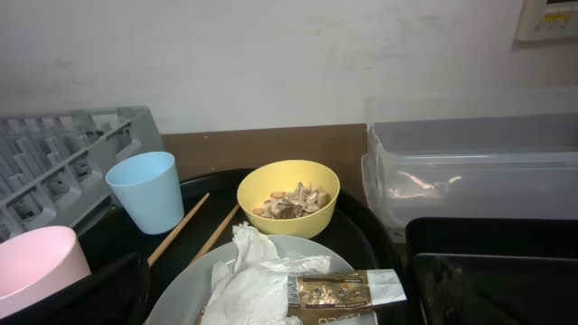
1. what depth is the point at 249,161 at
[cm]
Approximately 51.4 centimetres
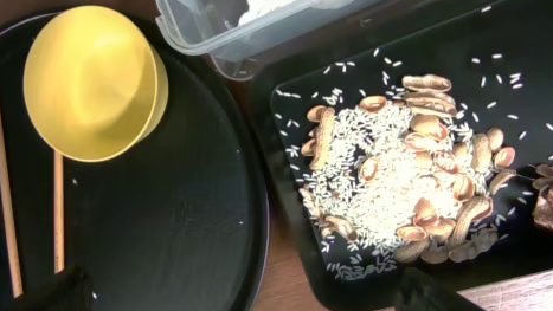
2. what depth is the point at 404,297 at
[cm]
Approximately 9.4 centimetres
